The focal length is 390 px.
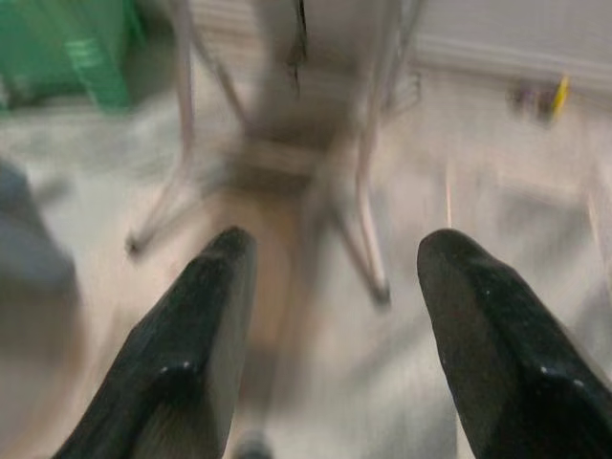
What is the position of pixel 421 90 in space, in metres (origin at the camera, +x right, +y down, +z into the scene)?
(0.300, -0.347, 1.000)

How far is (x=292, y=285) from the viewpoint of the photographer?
0.767 m

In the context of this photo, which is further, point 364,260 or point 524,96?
point 524,96

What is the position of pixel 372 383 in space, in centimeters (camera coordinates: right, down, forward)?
(11.9, 28.4, 68.5)

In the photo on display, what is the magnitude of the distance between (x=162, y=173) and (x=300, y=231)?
0.338 m

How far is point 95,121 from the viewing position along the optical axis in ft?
3.002

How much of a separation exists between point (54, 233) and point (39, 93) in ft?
1.256

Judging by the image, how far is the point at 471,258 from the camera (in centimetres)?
8.0

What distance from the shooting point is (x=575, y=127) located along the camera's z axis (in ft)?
3.161

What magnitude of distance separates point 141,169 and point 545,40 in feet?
3.210

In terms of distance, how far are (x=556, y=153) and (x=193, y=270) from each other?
1072 mm

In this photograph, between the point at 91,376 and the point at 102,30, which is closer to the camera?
the point at 91,376

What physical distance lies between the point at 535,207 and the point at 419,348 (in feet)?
1.403

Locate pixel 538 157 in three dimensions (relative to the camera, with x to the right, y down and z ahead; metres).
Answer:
(0.557, -0.160, 0.918)

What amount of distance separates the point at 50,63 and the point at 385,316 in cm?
87.7

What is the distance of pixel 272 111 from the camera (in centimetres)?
93.8

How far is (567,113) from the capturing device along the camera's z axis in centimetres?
98.3

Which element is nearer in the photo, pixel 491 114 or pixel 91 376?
pixel 91 376

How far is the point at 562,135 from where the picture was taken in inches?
37.42

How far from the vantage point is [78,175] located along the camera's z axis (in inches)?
33.57

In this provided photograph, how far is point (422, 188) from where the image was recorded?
867mm
